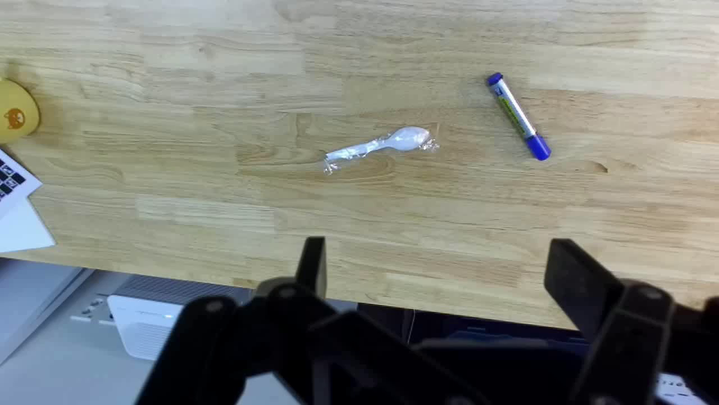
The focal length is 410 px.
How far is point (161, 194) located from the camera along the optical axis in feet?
2.220

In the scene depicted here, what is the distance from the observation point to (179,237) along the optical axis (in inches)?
28.08

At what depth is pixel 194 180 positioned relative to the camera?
0.653m

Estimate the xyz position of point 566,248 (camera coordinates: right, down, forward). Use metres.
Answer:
(0.072, 0.015, 0.146)

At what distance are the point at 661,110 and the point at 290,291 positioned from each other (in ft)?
1.828

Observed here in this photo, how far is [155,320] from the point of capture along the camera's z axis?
1.263m

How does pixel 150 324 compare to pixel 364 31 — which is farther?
pixel 150 324

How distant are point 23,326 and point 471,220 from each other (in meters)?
1.736

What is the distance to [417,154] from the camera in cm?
57.2

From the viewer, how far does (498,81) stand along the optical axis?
0.497 metres

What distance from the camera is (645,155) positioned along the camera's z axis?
0.523 metres

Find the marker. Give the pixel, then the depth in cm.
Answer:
(517, 115), 51.1 cm

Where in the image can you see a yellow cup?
(19,109)

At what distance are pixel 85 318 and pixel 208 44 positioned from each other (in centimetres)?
148.6

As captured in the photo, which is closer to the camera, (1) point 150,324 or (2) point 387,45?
(2) point 387,45

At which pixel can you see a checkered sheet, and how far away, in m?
[11,183], 0.703 m

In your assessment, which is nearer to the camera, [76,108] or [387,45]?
[387,45]

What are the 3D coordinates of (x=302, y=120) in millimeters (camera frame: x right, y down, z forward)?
(-83, -118, 576)

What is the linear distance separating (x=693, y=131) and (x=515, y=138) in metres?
0.205

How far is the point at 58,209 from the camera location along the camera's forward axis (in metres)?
0.728
